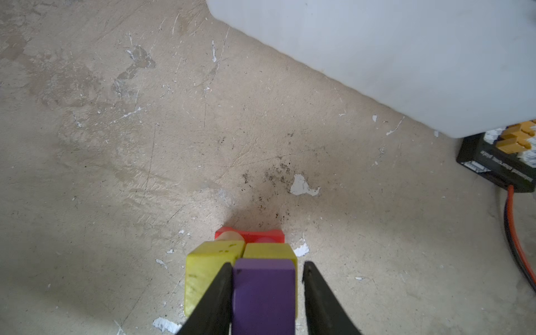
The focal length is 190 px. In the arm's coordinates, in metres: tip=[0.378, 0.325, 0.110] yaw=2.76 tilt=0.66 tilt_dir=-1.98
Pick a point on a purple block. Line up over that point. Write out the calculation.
Purple block: at (263, 278)
Spot straight below the gripper: (265, 273)
Gap right in the picture ~ -0.001 m
Gap up in the picture ~ 0.002 m
Picture right, in the arm's axes = (cos(yaw), sin(yaw)) = (cos(2.76), sin(2.76)) = (-0.928, 0.372)
Picture up, in the arm's axes = (-sin(yaw), cos(yaw)) = (-0.372, -0.928)
Move = gap right * picture right + gap up * picture up = -0.001 * (-0.928, 0.372) + 0.002 * (-0.372, -0.928) = (0.000, -0.002) m
Target = tip + move = (0.378, 0.325) + (0.000, -0.002) = (0.378, 0.323) m
Distance to move = sqrt(0.000**2 + (-0.002)**2) = 0.002 m
Lined up before the move (within 0.02 m)? 0.002 < 0.02, so yes
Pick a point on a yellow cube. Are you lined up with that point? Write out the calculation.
Yellow cube: at (213, 254)
Spot straight below the gripper: (265, 273)
Gap right in the picture ~ -0.029 m
Gap up in the picture ~ 0.007 m
Picture right, in the arm's axes = (cos(yaw), sin(yaw)) = (cos(2.76), sin(2.76)) = (-0.928, 0.372)
Picture up, in the arm's axes = (-sin(yaw), cos(yaw)) = (-0.372, -0.928)
Move = gap right * picture right + gap up * picture up = -0.029 * (-0.928, 0.372) + 0.007 * (-0.372, -0.928) = (0.024, -0.017) m
Target = tip + move = (0.378, 0.325) + (0.024, -0.017) = (0.402, 0.308) m
Distance to move = sqrt(0.024**2 + (-0.017)**2) = 0.029 m
Lined up (within 0.02 m)? 0.029 >= 0.02, so no
